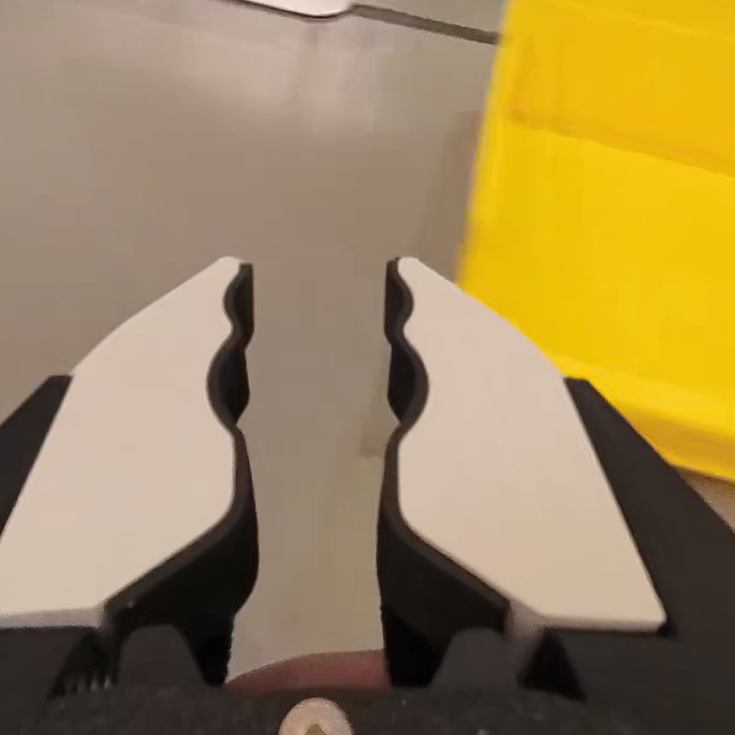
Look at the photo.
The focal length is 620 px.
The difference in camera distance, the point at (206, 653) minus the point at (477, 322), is 0.094 m.
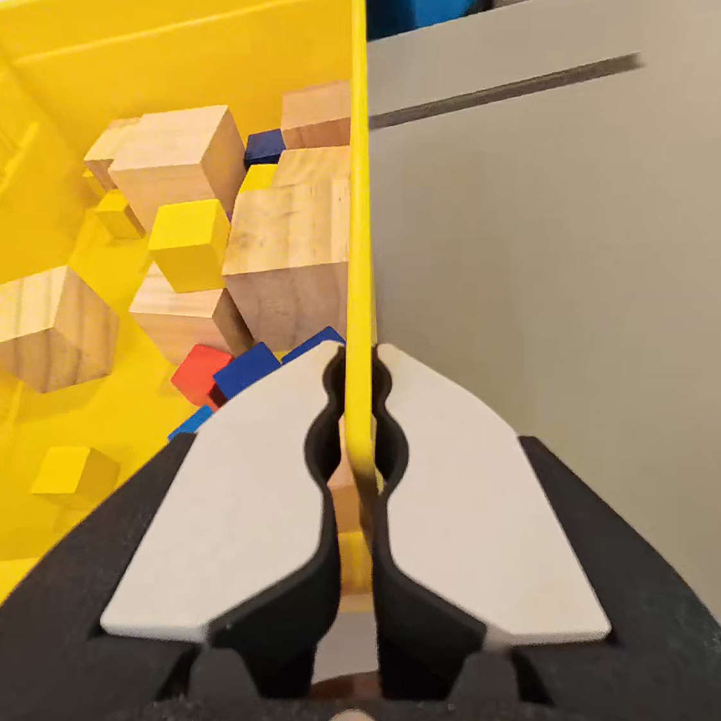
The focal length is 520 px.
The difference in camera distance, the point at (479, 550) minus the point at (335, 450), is -0.032 m.
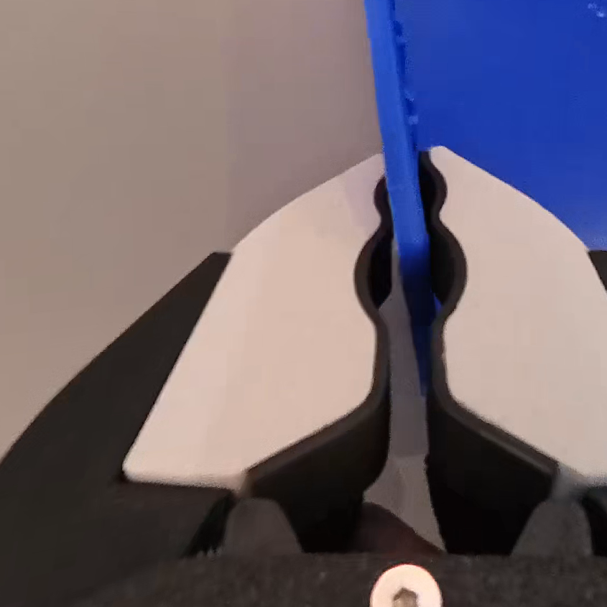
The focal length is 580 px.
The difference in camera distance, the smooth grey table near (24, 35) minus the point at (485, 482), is 0.167 m.
